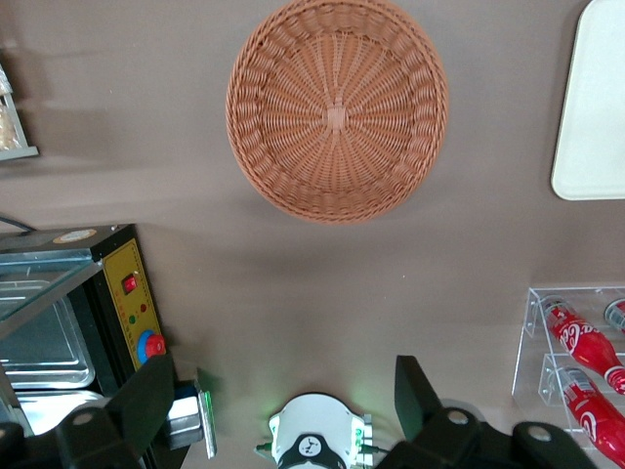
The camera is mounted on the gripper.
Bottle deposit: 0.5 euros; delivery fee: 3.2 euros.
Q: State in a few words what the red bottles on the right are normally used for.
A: Holding a drink
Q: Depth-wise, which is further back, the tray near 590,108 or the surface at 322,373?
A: The surface at 322,373
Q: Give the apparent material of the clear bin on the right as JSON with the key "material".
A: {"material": "clear plastic"}
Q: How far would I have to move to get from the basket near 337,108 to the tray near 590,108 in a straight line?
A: ~34.7 cm
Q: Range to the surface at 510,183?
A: ~56.4 cm
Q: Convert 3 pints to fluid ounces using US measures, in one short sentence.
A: Three US pints equal 48 US fluid ounces.
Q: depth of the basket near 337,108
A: ~53.8 cm
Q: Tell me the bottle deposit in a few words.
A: 0.5 euros
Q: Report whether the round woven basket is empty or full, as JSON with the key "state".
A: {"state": "empty"}
